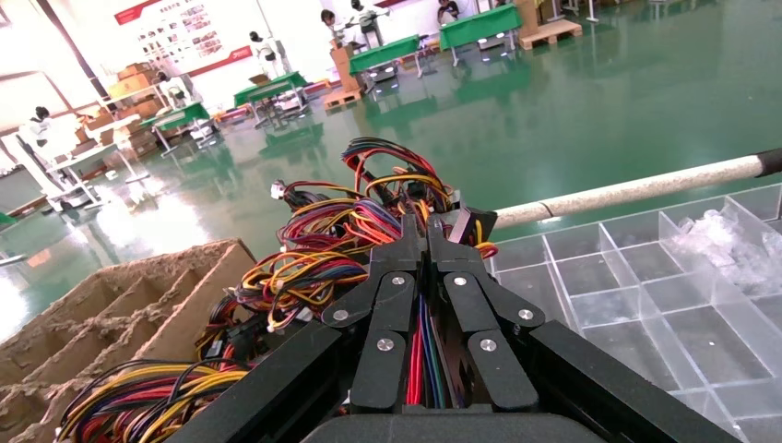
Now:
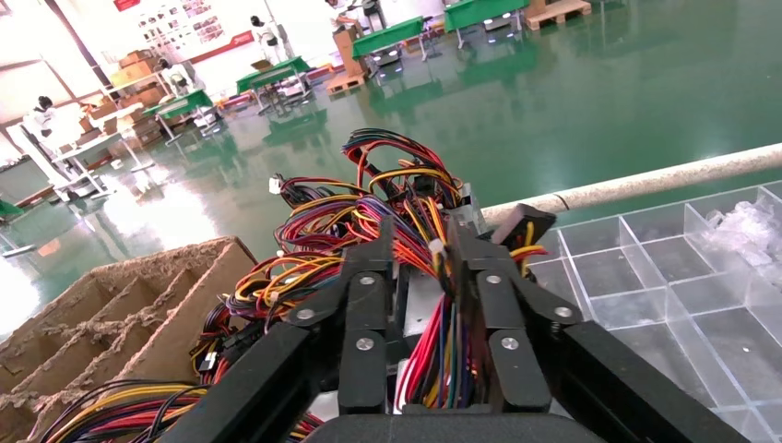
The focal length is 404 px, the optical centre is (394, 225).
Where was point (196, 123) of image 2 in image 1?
[193, 135]
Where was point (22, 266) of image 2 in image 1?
[11, 276]
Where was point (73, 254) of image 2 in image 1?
[64, 264]
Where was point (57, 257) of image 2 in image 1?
[47, 268]
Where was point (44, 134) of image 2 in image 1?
[40, 144]
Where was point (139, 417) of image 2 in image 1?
[154, 391]
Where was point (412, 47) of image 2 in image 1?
[408, 64]
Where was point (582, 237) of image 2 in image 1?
[565, 243]
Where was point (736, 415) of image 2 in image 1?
[697, 397]
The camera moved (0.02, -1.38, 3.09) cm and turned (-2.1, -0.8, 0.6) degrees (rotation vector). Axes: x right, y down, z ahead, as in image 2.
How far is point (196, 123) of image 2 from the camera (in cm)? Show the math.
In image 1: (193, 135)
Lens distortion: small
Without the rotation = (193, 135) rotated by (2.1, 0.8, -0.6) degrees = (197, 122)
Parallax in x = 197 − 196 = 1 px, too small to triangulate
Depth ≈ 693.1 cm
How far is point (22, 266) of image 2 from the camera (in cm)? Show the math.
In image 1: (11, 276)
Lens distortion: small
Without the rotation = (11, 276) rotated by (2.1, 0.8, -0.6) degrees = (24, 264)
Parallax in x = 24 − 22 = 2 px, too small to triangulate
Depth ≈ 390.3 cm
